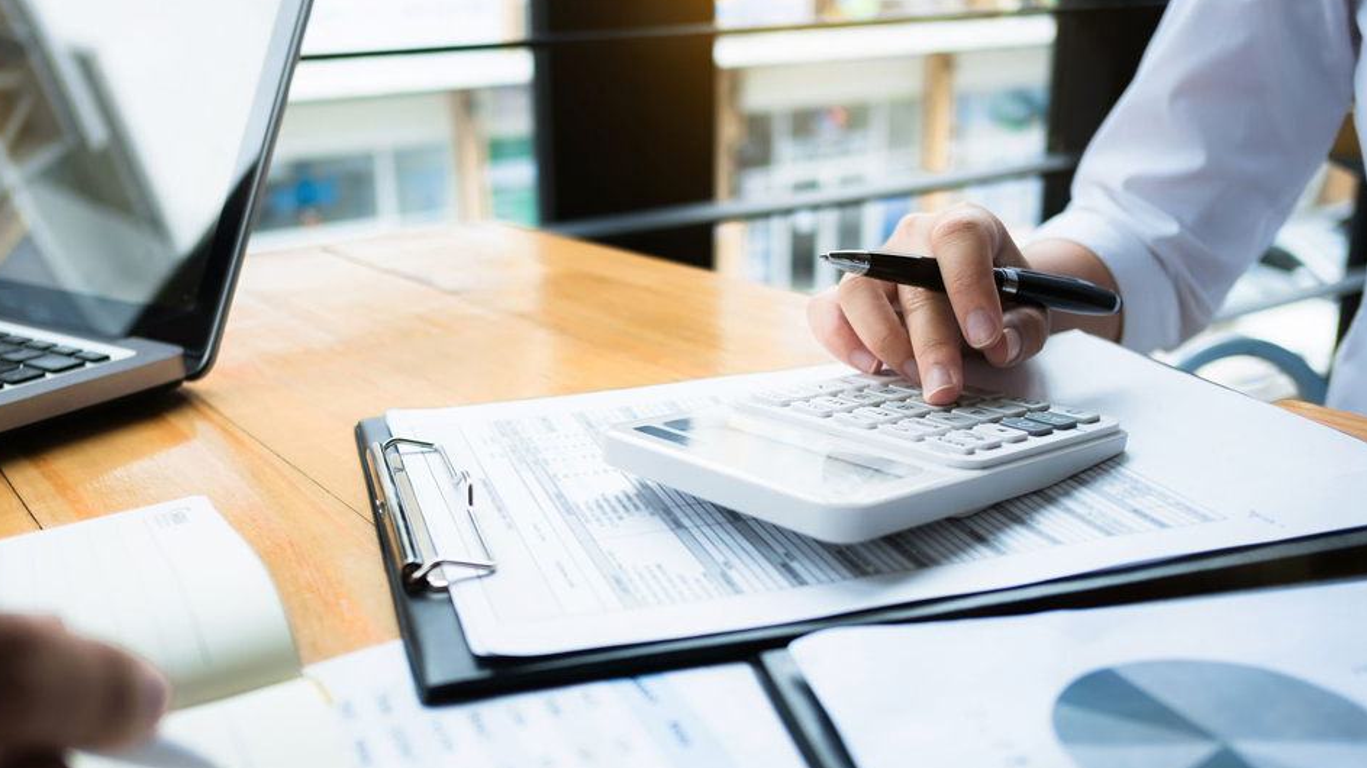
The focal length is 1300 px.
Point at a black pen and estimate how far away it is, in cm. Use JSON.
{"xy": [1005, 278], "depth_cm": 57.3}
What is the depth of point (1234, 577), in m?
0.384
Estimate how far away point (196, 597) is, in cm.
36.2
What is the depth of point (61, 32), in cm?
74.1
